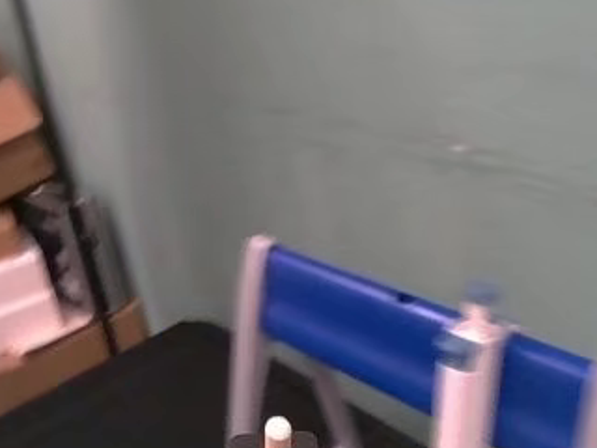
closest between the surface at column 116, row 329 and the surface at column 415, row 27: surface at column 415, row 27
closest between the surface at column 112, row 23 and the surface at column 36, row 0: surface at column 112, row 23
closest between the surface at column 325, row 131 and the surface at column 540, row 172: surface at column 540, row 172
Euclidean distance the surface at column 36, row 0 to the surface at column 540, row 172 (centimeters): 130.3
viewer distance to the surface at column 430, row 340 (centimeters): 46.9
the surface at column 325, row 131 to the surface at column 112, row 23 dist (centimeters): 60.7
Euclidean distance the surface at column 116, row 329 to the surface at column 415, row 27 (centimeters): 125.7
